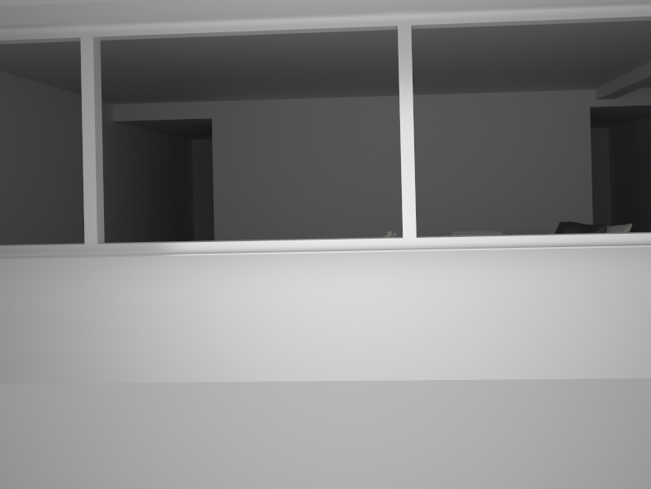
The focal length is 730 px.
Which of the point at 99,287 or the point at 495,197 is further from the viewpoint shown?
the point at 495,197

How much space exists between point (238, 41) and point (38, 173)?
3.31m

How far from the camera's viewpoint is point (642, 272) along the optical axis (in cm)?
453

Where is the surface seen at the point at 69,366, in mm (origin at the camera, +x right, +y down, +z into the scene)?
(-1680, 794, 4927)

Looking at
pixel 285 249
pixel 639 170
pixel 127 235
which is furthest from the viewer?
pixel 639 170

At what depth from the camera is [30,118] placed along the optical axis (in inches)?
312

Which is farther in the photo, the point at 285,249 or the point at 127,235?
the point at 127,235

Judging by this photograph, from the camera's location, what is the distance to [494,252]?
4610 mm

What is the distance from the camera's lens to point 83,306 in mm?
4885

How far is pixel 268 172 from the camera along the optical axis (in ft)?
33.2

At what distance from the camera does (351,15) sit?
422 cm

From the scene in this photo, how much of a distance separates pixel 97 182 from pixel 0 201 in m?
3.39

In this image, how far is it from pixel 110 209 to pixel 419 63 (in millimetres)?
5061

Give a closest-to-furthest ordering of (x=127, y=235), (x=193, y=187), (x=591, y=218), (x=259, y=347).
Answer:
(x=259, y=347)
(x=591, y=218)
(x=127, y=235)
(x=193, y=187)

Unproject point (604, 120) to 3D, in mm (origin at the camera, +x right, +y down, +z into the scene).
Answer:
(4605, -2040, 11722)

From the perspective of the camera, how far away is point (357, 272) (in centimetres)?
470

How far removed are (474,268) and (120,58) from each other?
4.02 meters

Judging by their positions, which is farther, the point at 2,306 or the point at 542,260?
the point at 2,306

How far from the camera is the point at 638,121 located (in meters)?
11.8

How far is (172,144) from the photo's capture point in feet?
42.4

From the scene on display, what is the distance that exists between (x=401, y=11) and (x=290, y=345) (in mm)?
2207

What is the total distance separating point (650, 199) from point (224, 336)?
891 centimetres

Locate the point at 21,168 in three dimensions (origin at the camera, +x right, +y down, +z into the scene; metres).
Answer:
(-3.21, -0.80, 7.74)
